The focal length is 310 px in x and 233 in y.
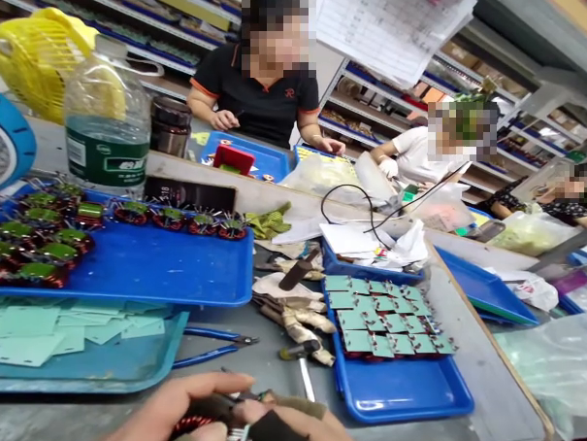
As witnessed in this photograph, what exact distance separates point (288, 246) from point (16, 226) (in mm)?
411

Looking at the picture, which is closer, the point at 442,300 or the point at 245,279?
the point at 245,279

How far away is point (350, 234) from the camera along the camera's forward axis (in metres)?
0.68

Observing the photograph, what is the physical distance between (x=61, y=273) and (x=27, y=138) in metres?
0.25

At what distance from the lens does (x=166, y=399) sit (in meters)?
0.17

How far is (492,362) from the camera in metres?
0.44

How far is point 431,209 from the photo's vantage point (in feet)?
2.74

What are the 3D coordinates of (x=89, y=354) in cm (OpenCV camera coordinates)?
(-23.5, 20.7, 36.0)

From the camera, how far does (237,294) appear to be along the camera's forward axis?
45.7 cm

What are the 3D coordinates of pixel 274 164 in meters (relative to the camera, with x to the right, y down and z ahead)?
(-0.055, -0.234, 1.071)

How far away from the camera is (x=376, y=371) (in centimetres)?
45.4

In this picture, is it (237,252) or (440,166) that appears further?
(440,166)

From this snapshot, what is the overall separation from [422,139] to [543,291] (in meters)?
0.98

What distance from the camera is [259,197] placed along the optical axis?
2.270 feet

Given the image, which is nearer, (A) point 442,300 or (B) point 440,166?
(A) point 442,300

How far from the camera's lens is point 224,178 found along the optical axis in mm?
654

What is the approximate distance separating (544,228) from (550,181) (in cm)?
38.5

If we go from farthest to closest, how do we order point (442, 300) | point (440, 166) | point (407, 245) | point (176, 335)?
point (440, 166), point (407, 245), point (442, 300), point (176, 335)

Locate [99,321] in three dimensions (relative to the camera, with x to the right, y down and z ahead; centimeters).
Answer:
(-23.8, 16.9, 39.2)

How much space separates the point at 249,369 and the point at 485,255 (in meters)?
0.84

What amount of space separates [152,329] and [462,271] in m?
0.78

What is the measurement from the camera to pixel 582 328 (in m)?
0.58

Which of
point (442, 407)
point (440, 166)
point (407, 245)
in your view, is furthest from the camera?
point (440, 166)
